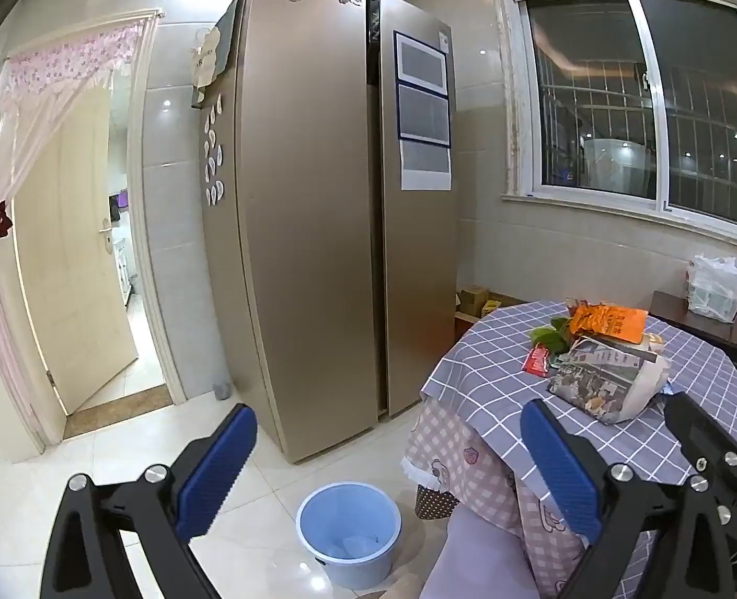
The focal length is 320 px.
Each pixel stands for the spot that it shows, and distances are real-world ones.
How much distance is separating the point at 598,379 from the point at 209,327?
5.233 feet

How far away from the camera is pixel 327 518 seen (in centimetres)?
71.9

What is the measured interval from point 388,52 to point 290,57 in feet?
1.241

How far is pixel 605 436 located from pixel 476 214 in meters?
1.576

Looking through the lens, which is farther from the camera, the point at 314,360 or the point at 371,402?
the point at 371,402

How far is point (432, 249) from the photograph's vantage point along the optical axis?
49.04 inches

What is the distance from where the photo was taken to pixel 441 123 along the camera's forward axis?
3.670 ft

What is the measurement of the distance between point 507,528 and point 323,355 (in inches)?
31.19

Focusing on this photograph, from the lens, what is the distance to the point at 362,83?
0.867 m

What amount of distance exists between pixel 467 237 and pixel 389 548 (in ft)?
5.230

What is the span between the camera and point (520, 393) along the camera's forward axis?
0.348m

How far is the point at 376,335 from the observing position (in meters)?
1.199

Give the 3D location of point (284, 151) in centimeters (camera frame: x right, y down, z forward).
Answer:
(-23.4, -40.5, 79.4)

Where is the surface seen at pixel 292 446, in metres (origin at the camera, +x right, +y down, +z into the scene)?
(-0.277, 0.519, 1.039)

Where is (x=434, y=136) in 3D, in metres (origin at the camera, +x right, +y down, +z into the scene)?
(0.246, -0.631, 1.110)

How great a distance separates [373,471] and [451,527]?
28.52 inches

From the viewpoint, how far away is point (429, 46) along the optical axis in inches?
38.62

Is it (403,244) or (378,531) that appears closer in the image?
(378,531)

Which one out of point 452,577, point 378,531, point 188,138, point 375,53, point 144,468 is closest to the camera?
point 452,577

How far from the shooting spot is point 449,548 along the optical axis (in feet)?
1.105

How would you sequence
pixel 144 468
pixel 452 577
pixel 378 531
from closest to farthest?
pixel 452 577, pixel 378 531, pixel 144 468

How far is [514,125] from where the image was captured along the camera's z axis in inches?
52.27

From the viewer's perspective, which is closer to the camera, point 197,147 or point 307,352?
point 307,352
